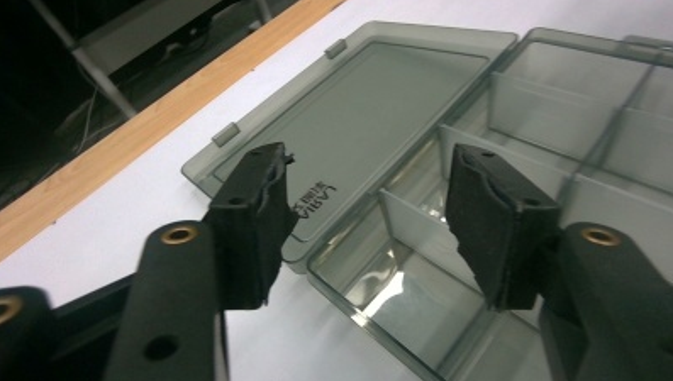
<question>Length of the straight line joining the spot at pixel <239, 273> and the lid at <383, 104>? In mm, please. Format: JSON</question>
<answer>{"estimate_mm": 210}</answer>
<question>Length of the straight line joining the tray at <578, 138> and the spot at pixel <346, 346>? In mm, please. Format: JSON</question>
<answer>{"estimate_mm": 157}</answer>
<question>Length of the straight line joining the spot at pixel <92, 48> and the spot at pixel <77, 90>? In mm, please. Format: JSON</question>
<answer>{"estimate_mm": 386}</answer>
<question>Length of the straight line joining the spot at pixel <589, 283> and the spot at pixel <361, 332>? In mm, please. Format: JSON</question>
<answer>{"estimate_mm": 126}</answer>
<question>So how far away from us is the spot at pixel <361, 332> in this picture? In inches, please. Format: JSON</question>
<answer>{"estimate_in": 6.8}</answer>
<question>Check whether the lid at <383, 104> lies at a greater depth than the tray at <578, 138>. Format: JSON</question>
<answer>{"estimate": true}</answer>
